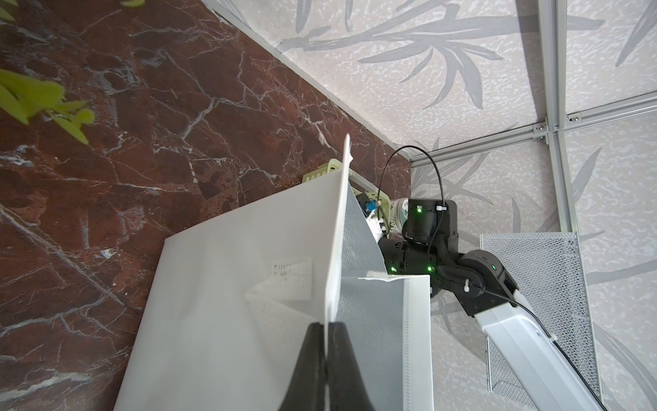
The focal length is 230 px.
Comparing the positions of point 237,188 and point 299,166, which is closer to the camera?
point 237,188

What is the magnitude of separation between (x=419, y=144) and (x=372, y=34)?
439 millimetres

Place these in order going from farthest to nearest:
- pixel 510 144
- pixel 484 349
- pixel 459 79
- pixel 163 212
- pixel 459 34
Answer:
pixel 510 144
pixel 484 349
pixel 459 79
pixel 459 34
pixel 163 212

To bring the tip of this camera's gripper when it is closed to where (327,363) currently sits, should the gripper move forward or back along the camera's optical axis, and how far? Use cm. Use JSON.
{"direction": "back", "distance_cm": 1.9}

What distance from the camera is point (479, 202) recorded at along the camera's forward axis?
717mm

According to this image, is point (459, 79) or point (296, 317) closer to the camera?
point (296, 317)

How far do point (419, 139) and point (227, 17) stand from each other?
0.615 meters

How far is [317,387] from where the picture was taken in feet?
0.207

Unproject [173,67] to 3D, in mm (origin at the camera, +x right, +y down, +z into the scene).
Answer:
(-212, -177, 316)

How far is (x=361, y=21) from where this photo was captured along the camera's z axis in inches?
16.24

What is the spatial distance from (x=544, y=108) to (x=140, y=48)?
0.845 meters

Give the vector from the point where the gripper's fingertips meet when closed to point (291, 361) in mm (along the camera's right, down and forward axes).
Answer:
(-17, 18, 12)

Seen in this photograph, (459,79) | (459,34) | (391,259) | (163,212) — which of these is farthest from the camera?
(459,79)

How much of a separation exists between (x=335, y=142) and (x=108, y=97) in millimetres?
390

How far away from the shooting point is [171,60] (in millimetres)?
316

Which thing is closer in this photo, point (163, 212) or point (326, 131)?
point (163, 212)

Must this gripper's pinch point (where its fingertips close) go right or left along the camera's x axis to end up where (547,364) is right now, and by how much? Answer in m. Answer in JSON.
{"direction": "right", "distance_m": 0.261}

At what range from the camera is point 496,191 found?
0.694m

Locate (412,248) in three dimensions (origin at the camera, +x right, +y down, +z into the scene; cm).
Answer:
(13.8, 6.8, 37.3)

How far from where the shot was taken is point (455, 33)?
0.424 m

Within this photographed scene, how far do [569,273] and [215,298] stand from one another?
738 mm

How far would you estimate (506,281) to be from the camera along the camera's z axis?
0.308 m

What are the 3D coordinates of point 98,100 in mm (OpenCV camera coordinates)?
(-258, -110, 259)

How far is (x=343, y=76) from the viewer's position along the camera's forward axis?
0.531m

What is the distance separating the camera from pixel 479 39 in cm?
43.2

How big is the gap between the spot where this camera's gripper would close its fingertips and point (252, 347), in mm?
57

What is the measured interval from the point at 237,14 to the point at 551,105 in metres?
0.691
